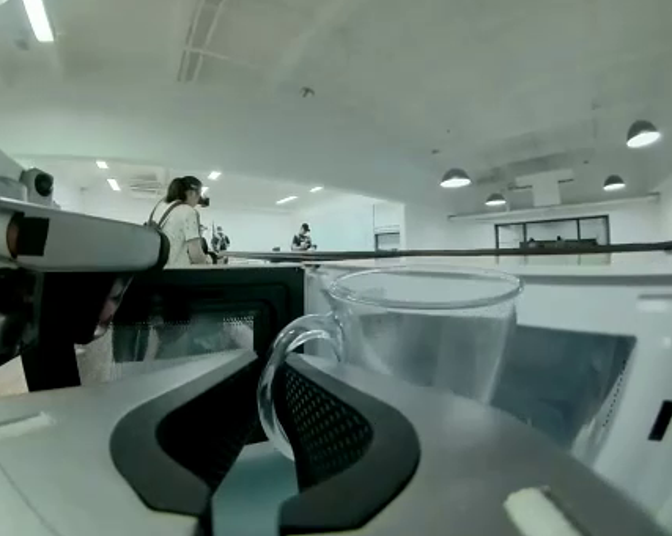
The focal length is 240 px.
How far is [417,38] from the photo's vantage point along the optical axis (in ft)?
6.999

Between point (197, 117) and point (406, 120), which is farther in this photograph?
point (406, 120)

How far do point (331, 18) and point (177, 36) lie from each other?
68.29 inches

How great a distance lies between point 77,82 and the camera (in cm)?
124.4

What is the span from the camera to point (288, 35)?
1.945m

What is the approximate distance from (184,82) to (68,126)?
164.1cm

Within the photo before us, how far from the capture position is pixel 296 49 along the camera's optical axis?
2183 millimetres

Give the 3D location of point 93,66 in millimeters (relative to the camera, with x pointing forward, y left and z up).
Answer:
(1306, 2842, 2474)

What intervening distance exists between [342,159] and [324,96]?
3.819 feet

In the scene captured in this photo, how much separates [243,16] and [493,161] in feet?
18.571

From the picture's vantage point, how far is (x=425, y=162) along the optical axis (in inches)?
207.16

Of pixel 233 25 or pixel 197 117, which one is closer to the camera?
pixel 233 25

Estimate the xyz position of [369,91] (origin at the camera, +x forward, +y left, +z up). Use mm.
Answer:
(3170, -638, 2666)

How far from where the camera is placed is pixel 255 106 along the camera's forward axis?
2894mm

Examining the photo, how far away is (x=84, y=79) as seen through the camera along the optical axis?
128.5cm

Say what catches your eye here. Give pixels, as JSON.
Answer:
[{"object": "clear glass cup", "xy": [424, 326]}]

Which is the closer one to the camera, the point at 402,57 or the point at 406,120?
the point at 402,57

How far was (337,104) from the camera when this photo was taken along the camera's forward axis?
3.470 metres
